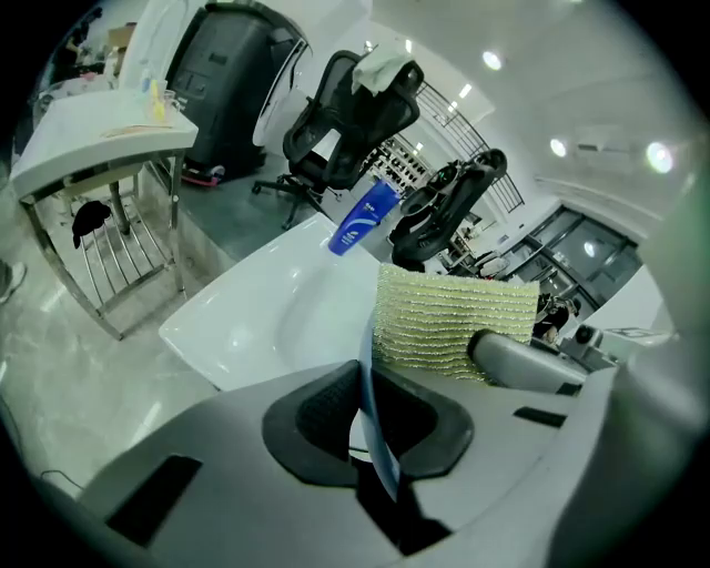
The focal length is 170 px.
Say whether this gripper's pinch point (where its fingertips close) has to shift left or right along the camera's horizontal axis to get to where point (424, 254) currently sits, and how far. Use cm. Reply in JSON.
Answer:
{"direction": "right", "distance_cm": 32.3}

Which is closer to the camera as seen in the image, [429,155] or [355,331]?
[355,331]

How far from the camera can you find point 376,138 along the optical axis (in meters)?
0.73

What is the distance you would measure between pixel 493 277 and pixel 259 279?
18.068 feet

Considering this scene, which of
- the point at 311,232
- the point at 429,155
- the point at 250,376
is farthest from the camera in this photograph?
the point at 429,155

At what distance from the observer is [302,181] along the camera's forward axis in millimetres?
902

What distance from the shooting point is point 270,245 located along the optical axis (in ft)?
0.83

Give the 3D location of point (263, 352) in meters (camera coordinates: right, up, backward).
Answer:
(-0.110, -0.082, -0.169)

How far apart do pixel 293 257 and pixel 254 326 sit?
5.51 inches

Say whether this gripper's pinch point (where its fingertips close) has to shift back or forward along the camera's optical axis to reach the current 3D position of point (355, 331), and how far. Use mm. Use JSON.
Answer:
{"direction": "forward", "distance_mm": 191}

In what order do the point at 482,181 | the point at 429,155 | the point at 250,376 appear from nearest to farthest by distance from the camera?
the point at 250,376 → the point at 482,181 → the point at 429,155

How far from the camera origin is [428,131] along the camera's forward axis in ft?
12.02

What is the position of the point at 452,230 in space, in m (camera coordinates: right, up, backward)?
(0.451, 0.249, -0.732)

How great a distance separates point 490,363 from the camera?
0.256 feet

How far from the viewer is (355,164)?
0.86m

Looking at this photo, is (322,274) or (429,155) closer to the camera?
(322,274)

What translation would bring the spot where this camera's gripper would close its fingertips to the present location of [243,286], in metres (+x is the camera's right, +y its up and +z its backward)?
(-0.155, 0.047, -0.079)

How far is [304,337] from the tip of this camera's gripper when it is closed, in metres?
0.14

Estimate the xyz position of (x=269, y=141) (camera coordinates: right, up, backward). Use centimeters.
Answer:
(-66.6, 104.3, -93.9)

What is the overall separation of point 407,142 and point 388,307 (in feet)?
19.39

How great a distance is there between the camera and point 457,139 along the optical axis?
3.57 metres

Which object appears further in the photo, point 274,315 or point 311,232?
point 311,232

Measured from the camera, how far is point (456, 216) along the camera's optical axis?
27.31 inches

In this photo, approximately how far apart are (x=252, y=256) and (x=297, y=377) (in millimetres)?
206

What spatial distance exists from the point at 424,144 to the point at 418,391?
19.510 ft

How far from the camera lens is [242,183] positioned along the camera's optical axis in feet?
3.10

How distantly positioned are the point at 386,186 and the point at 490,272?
5.27m
